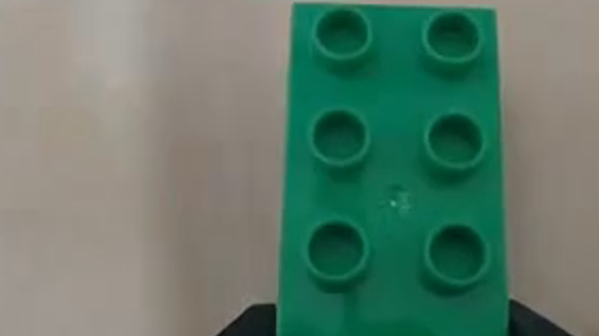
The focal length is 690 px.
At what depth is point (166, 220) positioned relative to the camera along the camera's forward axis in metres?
0.13

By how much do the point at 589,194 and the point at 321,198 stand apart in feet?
0.18

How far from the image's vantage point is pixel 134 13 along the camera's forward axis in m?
0.14

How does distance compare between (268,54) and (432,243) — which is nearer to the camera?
(432,243)

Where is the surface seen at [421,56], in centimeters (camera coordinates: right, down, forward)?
(1.7, -1.5, 9.8)

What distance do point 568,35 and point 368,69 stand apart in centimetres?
5.0

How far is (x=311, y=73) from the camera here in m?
0.10

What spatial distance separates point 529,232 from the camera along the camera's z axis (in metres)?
0.12

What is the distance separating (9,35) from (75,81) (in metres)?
0.02

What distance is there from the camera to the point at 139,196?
12.7 centimetres

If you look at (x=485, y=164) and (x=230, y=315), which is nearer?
(x=485, y=164)

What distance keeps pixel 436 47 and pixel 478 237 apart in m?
0.03

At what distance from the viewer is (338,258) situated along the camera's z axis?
9.1 centimetres

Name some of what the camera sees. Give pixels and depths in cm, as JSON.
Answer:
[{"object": "green two-by-four studded block", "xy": [396, 217], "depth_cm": 9.1}]

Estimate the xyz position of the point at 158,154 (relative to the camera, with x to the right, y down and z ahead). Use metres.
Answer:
(-0.026, -0.002, 0.129)

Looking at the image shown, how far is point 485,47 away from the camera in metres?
0.10

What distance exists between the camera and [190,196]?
0.13 metres

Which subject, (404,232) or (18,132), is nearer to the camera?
(404,232)
